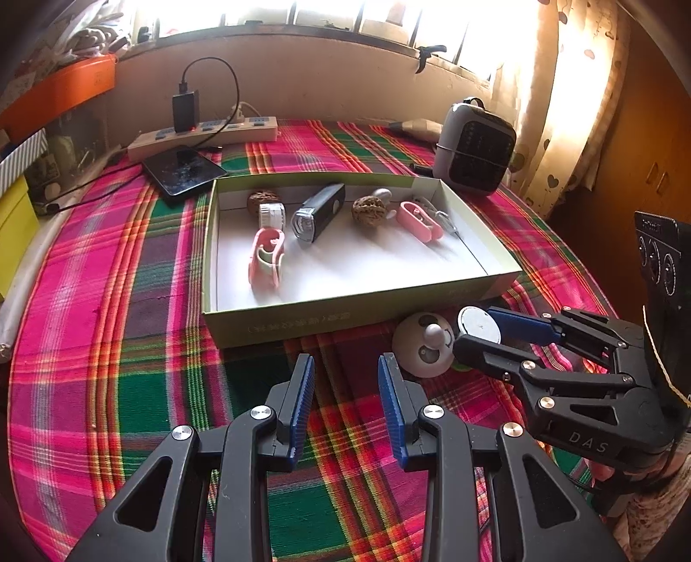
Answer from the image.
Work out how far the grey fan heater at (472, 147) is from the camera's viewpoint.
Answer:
29.3 cm.
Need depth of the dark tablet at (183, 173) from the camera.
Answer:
24.8 cm.
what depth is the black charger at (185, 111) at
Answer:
28.4 cm.
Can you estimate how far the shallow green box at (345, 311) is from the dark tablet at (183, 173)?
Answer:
26.2 cm.
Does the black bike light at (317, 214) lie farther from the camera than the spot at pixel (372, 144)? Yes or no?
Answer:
No.
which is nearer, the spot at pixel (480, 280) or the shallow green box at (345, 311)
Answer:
The shallow green box at (345, 311).
